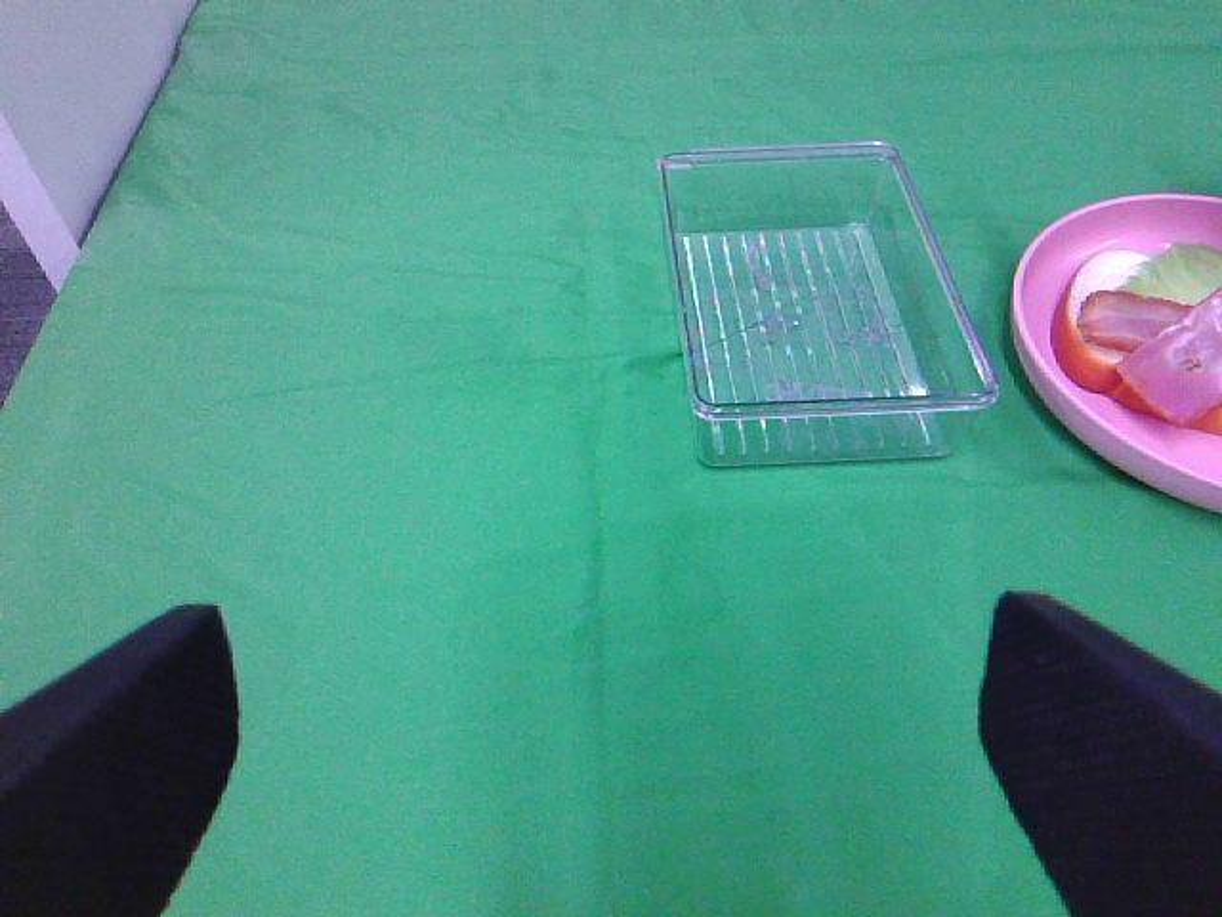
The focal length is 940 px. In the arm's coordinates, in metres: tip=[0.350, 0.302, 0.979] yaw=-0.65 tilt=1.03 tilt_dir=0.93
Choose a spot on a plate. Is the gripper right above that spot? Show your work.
Plate: pixel (1177, 459)
Where the gripper would land: below the picture
Offset right in the picture ≈ 0.265 m
Offset up in the picture ≈ 0.205 m
Picture right, in the arm's axes = (cos(yaw), sin(yaw)) = (cos(-0.65), sin(-0.65)) = (0.796, -0.605)
Picture up, in the arm's axes = (-sin(yaw), cos(yaw)) = (0.605, 0.796)
Move = offset right × picture right + offset up × picture up = 0.265 × (0.796, -0.605) + 0.205 × (0.605, 0.796) = (0.335, 0.003) m
New position = tip + move = (0.350, 0.302) + (0.335, 0.003) = (0.685, 0.305) m
Length of the move = √(0.335² + 0.003²) = 0.335 m
Lined up (within 0.02 m)? 0.335 ≥ 0.02, so no
